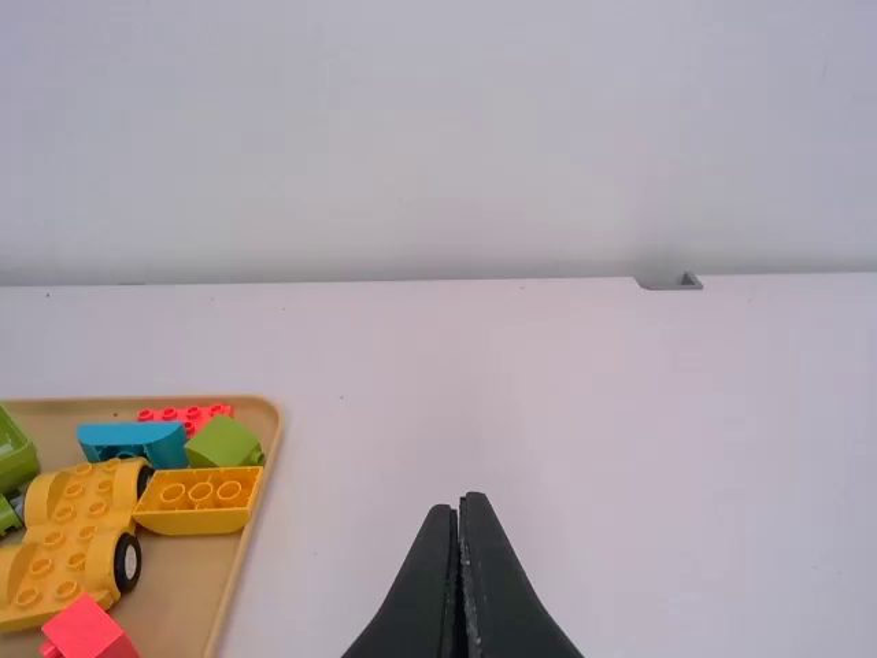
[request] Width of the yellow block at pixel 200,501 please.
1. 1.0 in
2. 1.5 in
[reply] 2
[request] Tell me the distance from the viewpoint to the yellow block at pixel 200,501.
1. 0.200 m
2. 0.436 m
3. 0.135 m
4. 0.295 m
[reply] 4
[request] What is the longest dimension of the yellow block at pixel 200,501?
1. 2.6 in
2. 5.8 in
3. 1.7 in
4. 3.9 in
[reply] 1
